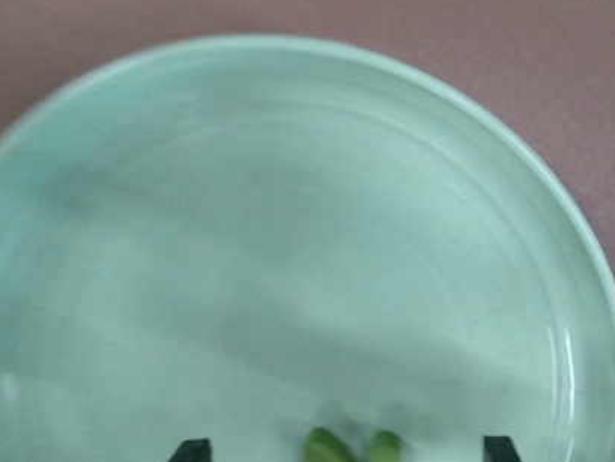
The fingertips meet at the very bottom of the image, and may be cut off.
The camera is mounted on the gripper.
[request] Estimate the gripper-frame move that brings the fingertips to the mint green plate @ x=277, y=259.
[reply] 2.1 cm left, 5.5 cm up, 1.4 cm forward.
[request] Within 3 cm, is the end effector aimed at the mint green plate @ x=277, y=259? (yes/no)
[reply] No.
